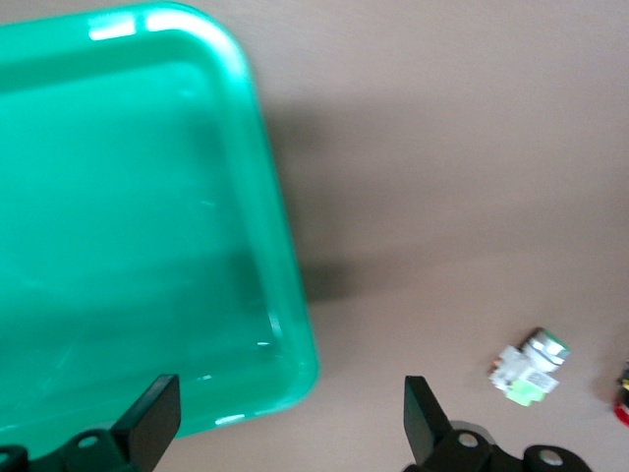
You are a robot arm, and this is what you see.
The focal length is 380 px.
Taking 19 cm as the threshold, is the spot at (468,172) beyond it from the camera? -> yes
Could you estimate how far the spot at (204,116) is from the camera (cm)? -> approx. 22.3 cm
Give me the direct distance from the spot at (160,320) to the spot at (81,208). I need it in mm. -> approx. 91 mm
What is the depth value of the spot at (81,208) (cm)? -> approx. 23.2 cm
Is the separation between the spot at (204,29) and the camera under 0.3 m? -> yes
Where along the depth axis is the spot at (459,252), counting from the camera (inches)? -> approx. 11.4 in
